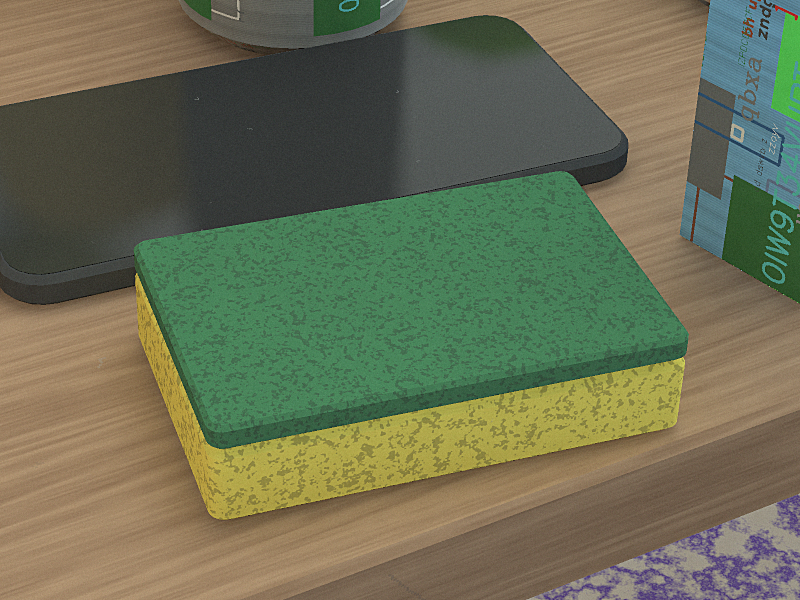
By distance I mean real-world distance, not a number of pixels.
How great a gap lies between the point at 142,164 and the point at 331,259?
0.259 feet

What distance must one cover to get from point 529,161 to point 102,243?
106mm

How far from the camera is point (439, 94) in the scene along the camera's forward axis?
532 millimetres

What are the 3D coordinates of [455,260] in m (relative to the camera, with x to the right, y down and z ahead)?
(0.012, -0.008, 0.444)

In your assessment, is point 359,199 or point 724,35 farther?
point 359,199

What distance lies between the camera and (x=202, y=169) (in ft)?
1.642

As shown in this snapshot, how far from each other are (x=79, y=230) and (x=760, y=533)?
102.1 cm

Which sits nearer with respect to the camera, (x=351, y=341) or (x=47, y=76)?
(x=351, y=341)

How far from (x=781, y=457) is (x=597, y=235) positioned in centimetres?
6.3

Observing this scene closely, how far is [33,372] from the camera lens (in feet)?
1.476

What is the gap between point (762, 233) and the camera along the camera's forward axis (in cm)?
47.7

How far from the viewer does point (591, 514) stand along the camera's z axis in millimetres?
434

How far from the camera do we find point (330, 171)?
1.645 feet

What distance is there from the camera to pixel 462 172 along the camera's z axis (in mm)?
503

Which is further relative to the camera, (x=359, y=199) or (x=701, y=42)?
(x=701, y=42)

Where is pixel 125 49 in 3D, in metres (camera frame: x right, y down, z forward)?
(-0.074, -0.067, 0.562)

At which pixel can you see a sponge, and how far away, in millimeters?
(402,341), 421 millimeters

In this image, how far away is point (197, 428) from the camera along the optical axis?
40.9 centimetres
